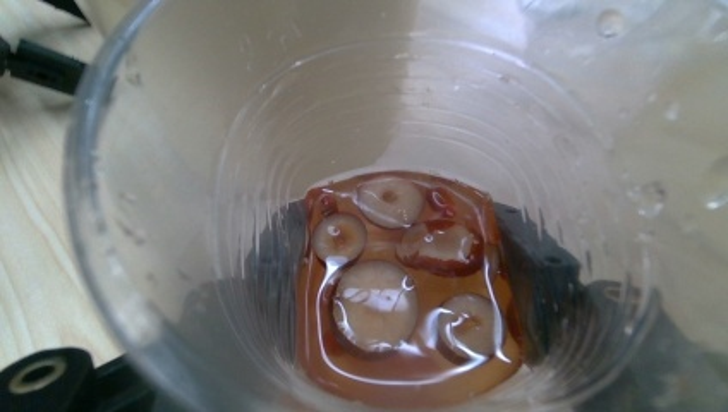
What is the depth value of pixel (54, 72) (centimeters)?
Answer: 22.1 centimeters
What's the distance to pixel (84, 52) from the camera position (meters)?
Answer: 0.273 meters
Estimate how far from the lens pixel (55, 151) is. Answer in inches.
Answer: 8.7 inches
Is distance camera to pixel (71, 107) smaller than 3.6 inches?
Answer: no
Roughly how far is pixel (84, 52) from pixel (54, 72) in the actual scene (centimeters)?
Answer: 6.6 centimeters
